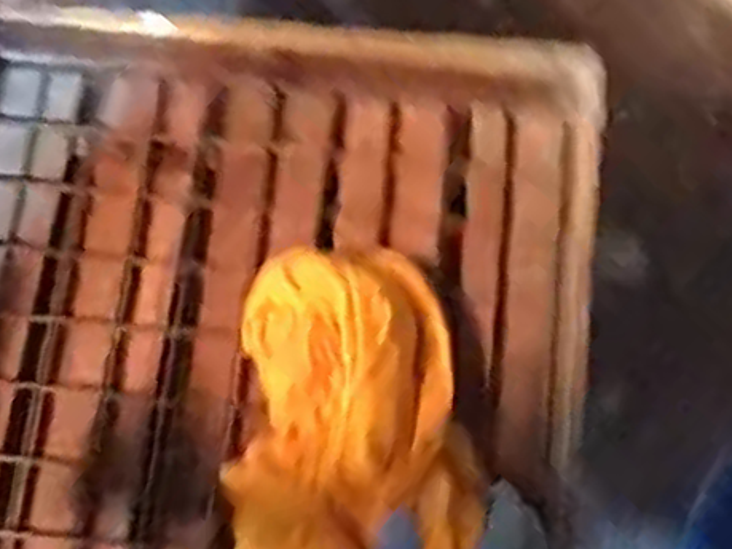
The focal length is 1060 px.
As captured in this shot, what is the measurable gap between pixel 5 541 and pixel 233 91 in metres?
0.413

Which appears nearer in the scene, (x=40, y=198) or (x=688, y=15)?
(x=40, y=198)

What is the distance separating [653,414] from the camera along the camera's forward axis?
1.535m

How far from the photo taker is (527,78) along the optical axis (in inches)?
35.25

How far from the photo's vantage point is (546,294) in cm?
87.7

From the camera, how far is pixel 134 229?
91.4 cm

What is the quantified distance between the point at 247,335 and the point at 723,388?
1.052 m

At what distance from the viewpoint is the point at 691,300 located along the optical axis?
180.2 centimetres

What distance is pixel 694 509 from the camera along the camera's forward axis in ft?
4.597

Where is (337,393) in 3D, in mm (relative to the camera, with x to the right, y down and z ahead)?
(-22, 91, 820)

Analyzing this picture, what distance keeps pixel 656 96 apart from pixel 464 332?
1.050 meters

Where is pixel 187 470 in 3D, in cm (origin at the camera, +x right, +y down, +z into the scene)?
(-14.2, 15.5, 86.1)

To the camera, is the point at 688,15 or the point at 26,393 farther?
the point at 688,15

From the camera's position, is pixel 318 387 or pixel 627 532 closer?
pixel 318 387

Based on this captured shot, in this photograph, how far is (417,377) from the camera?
0.822 m

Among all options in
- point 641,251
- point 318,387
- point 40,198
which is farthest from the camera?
point 641,251

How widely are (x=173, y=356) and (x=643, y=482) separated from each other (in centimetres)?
83.5

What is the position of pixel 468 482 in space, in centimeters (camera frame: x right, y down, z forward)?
(8.1, 16.5, 85.0)

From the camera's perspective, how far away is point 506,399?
866 mm

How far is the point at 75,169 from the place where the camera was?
940mm

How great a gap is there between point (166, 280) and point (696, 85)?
3.770 ft

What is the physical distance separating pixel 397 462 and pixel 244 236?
239mm

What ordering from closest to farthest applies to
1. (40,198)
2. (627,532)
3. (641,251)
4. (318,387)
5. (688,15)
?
(318,387), (40,198), (627,532), (688,15), (641,251)
